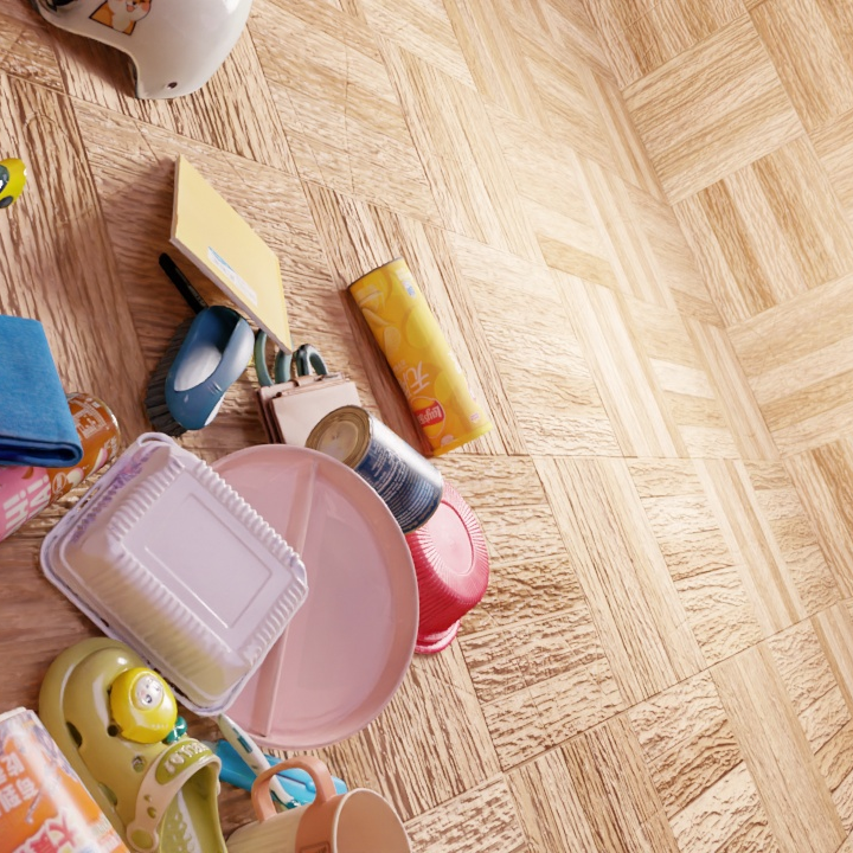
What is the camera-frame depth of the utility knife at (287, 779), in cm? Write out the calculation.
Edges: (209, 744), (346, 791)
True span across the view: about 10.6 cm
Apparent span = sqrt((346 - 209)^2 + (791 - 744)^2) = 145 px
Focal length: about 1090 px
Depth = focal length * true span / apparent span = 1090 * 10.6 / 145 = 79.7 cm
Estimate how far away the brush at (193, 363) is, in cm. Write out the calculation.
Edges: (234, 310), (157, 431)
True span across the view: about 11.7 cm
Apparent span = sqrt((234 - 157)^2 + (431 - 310)^2) = 143 px
Depth = focal length * true span / apparent span = 1090 * 11.7 / 143 = 89.2 cm
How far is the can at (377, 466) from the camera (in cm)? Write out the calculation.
Edges: (323, 417), (433, 514)
True span across the view: about 12.7 cm
Apparent span = sqrt((433 - 323)^2 + (514 - 417)^2) = 147 px
Depth = focal length * true span / apparent span = 1090 * 12.7 / 147 = 94.2 cm
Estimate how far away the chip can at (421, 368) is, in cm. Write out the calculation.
Edges: (376, 268), (465, 444)
True span across the view: about 21.6 cm
Apparent span = sqrt((465 - 376)^2 + (444 - 268)^2) = 197 px
Depth = focal length * true span / apparent span = 1090 * 21.6 / 197 = 119.5 cm
